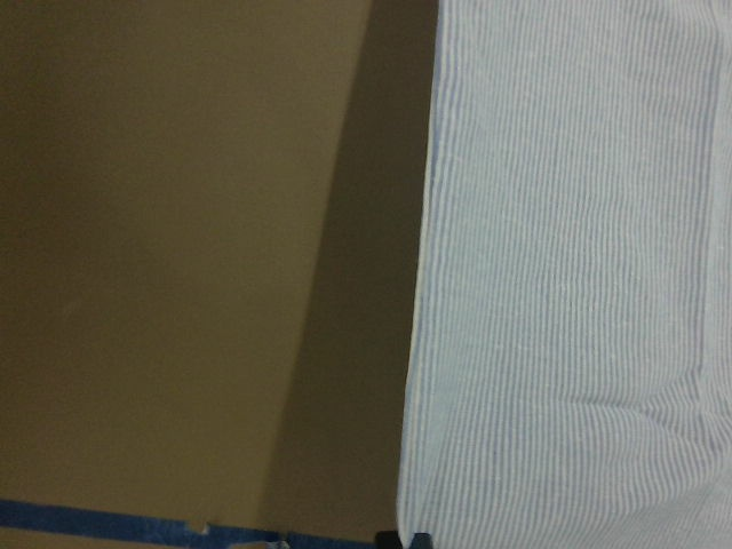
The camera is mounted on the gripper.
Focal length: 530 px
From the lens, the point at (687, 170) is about 21.7 centimetres away.
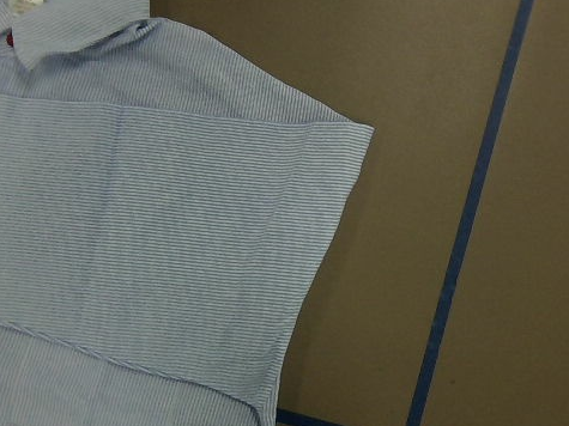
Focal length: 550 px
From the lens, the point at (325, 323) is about 41.0 centimetres away.
